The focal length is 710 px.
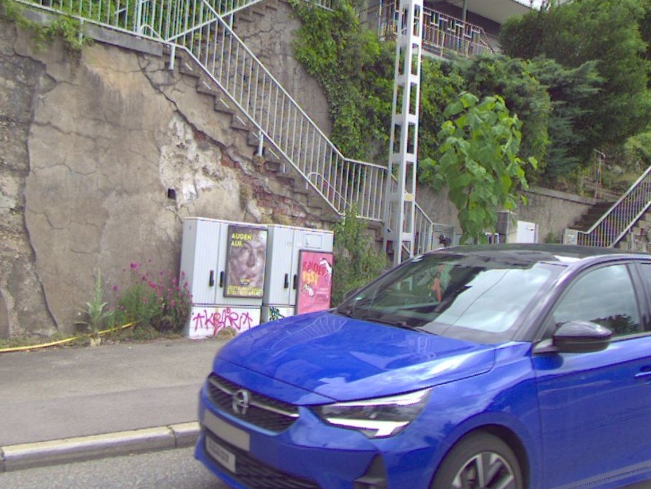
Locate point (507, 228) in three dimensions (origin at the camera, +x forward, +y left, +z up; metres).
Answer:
(14.13, -3.36, 0.30)

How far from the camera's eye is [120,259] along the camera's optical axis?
8.48 meters

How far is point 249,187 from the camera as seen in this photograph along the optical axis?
10036 millimetres

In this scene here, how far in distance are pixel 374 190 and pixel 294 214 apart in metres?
3.82

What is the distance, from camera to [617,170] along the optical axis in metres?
21.2

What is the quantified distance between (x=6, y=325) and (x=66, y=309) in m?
0.71

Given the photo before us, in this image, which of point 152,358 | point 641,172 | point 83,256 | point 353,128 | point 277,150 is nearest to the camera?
point 152,358

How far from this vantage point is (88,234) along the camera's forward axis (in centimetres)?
818

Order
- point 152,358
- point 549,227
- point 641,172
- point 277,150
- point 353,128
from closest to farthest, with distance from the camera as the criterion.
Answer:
point 152,358, point 277,150, point 353,128, point 549,227, point 641,172

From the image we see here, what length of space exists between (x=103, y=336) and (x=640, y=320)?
557 centimetres

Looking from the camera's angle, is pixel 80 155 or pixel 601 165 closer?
pixel 80 155

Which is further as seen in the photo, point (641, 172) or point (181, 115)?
point (641, 172)

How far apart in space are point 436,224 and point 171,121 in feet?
17.4

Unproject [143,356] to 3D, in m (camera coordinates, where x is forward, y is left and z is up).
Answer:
(7.20, 1.88, -1.11)

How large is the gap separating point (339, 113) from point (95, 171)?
5.82m

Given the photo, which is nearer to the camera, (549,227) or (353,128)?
(353,128)

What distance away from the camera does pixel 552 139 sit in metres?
16.5

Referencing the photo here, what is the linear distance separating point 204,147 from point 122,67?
4.98 ft

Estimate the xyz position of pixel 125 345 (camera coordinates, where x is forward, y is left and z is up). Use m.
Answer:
(7.72, 2.22, -1.08)

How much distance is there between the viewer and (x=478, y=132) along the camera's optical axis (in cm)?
1268

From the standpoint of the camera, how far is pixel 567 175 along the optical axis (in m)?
19.9

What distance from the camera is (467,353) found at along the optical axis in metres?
3.74

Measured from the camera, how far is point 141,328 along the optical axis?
8384mm
